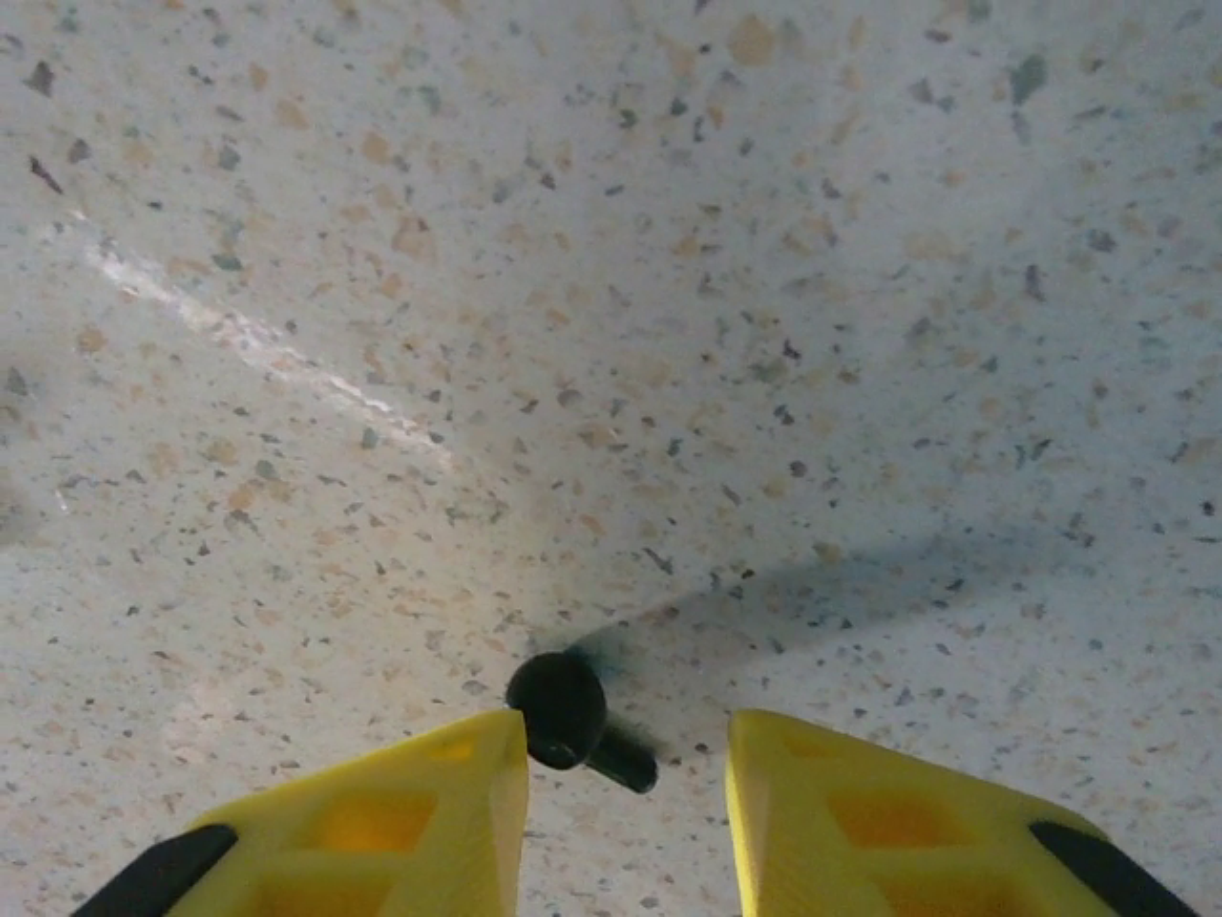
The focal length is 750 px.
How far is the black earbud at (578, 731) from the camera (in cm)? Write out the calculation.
True size ≈ 1.2 cm
Edges: (536, 759), (608, 712)
Size in pixels = √((608 − 536)² + (759 − 712)²) = 86 px
Depth = focal length × true size / size in pixels = 750 × 1.2 / 86 = 10.5 cm
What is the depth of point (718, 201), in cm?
8.0
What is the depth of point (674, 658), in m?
0.112
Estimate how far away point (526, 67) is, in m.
0.075
